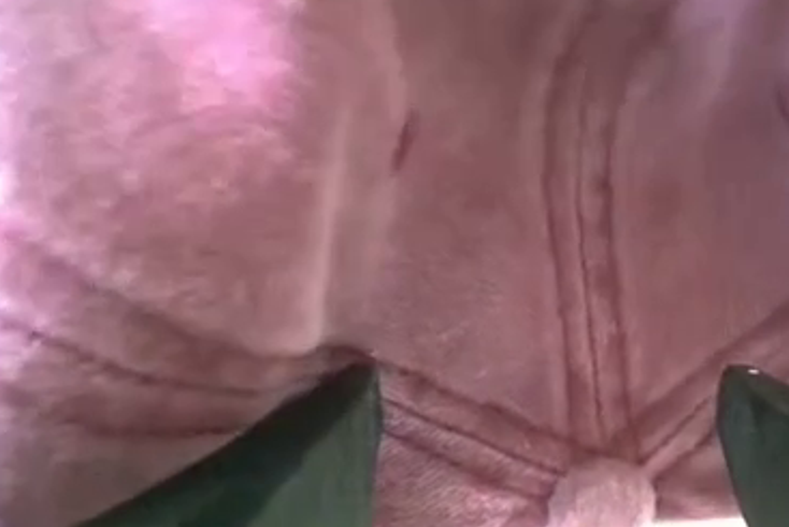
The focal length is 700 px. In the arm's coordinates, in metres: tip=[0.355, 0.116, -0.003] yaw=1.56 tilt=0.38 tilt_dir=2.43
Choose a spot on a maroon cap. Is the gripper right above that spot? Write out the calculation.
Maroon cap: at (534, 155)
Spot straight below the gripper: (522, 394)
Error right in the picture ~ 0.002 m
Error up in the picture ~ 0.038 m
Picture right, in the arm's axes = (cos(yaw), sin(yaw)) = (cos(1.56), sin(1.56)) = (0.011, 1.000)
Picture up, in the arm's axes = (-sin(yaw), cos(yaw)) = (-1.000, 0.011)
Move = error right * picture right + error up * picture up = 0.002 * (0.011, 1.000) + 0.038 * (-1.000, 0.011) = (-0.038, 0.002) m
Goal = tip + move = (0.355, 0.116) + (-0.038, 0.002) = (0.317, 0.118) m
Length of the move = sqrt((-0.038)**2 + 0.002**2) = 0.038 m
Lined up (within 0.02 m)? 0.038 >= 0.02, so no
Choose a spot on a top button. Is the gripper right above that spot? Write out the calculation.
Top button: at (600, 502)
Spot straight below the gripper: (522, 394)
Error right in the picture ~ 0.013 m
Error up in the picture ~ -0.019 m
Picture right, in the arm's axes = (cos(yaw), sin(yaw)) = (cos(1.56), sin(1.56)) = (0.011, 1.000)
Picture up, in the arm's axes = (-sin(yaw), cos(yaw)) = (-1.000, 0.011)
Move = error right * picture right + error up * picture up = 0.013 * (0.011, 1.000) + (-0.019) * (-1.000, 0.011) = (0.019, 0.013) m
Goal = tip + move = (0.355, 0.116) + (0.019, 0.013) = (0.374, 0.129) m
Length of the move = sqrt(0.019**2 + 0.013**2) = 0.023 m
Lined up (within 0.02 m)? 0.023 >= 0.02, so no
